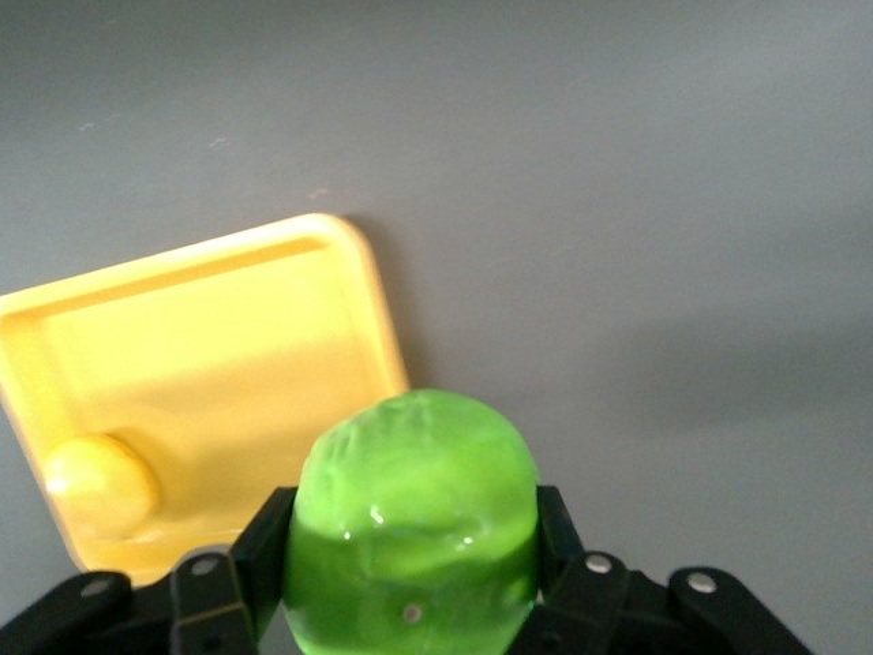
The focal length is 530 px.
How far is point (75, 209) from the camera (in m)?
0.377
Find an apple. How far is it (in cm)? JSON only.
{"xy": [408, 519], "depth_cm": 12.1}
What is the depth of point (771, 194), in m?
0.307
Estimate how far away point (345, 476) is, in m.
0.131
